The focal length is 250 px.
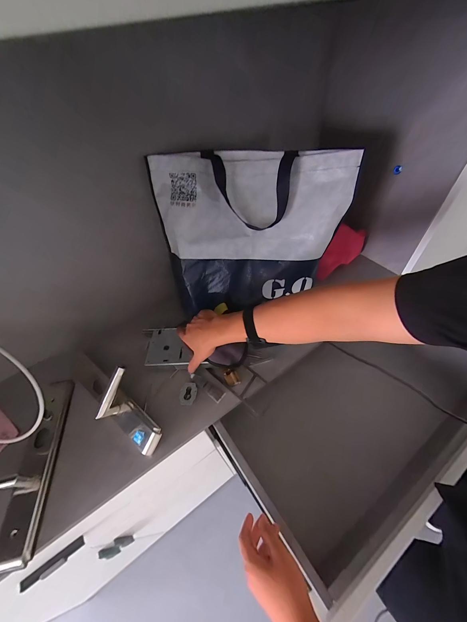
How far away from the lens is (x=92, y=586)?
103.7 cm

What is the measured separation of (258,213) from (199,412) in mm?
473

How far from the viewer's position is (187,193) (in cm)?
55.0

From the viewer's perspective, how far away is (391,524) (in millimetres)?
472

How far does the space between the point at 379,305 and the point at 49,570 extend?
0.74 m

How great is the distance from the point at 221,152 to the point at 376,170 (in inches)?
15.27

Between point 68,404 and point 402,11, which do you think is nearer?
point 402,11

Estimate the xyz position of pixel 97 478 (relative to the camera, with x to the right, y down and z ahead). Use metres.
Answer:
(-0.264, 0.327, 0.479)

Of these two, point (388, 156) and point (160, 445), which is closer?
point (160, 445)

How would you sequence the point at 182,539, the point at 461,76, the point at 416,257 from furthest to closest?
the point at 182,539 → the point at 416,257 → the point at 461,76

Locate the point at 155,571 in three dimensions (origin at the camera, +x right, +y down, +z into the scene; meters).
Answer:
(-0.394, 1.307, 1.235)

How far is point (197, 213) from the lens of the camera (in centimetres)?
56.4

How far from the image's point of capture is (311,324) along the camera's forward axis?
1.192 ft

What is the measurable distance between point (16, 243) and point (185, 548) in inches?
63.38

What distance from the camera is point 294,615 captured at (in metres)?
0.30

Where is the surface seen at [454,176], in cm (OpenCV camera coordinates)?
(54.1, -33.1, 60.3)

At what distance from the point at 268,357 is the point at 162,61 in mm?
728

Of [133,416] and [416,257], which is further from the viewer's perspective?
[416,257]

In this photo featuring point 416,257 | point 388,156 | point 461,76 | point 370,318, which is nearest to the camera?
point 370,318

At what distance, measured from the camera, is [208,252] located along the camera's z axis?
593 mm

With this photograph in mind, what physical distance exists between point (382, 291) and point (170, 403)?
46.4 cm

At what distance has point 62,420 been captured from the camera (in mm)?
556

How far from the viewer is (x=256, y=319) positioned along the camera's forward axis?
1.357ft
